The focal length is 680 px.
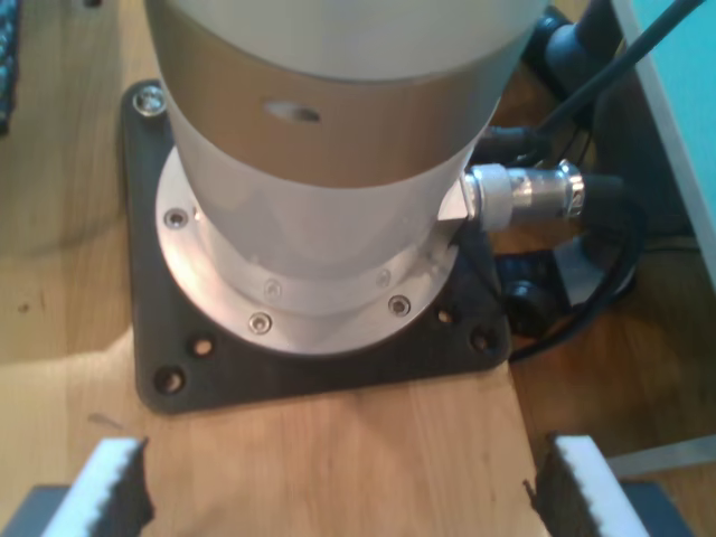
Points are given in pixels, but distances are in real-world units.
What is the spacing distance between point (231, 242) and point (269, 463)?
97 millimetres

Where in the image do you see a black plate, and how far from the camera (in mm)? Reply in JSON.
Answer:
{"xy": [151, 281], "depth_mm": 266}

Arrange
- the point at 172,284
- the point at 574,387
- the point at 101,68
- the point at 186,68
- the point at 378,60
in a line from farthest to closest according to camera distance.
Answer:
the point at 574,387 → the point at 101,68 → the point at 172,284 → the point at 186,68 → the point at 378,60

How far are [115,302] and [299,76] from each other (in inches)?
7.13

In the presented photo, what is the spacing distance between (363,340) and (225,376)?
0.054 metres

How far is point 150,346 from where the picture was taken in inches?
10.11

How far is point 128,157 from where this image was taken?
0.931 feet

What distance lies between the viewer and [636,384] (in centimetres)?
111.6

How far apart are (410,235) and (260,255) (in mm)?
43

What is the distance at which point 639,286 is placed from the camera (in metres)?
1.182

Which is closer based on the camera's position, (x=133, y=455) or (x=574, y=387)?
(x=133, y=455)

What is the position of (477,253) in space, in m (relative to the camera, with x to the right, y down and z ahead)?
(0.047, -0.008, 0.275)

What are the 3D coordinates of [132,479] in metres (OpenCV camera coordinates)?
(-0.039, 0.035, 0.118)

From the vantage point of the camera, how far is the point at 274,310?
232mm

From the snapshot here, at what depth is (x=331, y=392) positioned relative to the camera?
264mm

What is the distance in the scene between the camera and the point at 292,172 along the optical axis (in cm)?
14.0

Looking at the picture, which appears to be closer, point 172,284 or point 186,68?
point 186,68

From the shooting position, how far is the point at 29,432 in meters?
0.246
